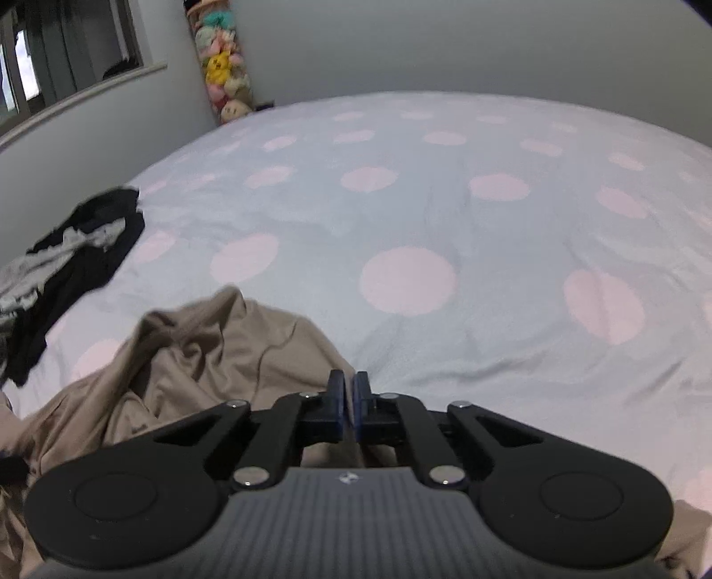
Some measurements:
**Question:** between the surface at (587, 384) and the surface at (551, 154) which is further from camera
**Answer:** The surface at (551, 154).

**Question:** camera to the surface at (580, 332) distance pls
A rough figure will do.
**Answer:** 17 cm.

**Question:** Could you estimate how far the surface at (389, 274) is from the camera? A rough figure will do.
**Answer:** 24 cm.

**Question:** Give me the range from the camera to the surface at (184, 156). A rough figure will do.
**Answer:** 70 cm.

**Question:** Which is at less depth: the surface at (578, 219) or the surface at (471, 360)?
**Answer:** The surface at (471, 360).

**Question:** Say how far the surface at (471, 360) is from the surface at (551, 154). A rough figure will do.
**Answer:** 38 cm.

